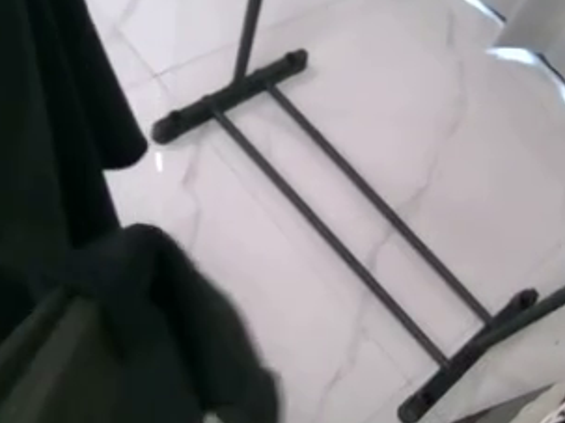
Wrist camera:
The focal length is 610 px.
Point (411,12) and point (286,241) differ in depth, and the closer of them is point (286,241).
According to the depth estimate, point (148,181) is 118 cm from the camera.
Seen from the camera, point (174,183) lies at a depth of 119 cm.
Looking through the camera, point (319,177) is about 127 cm away.
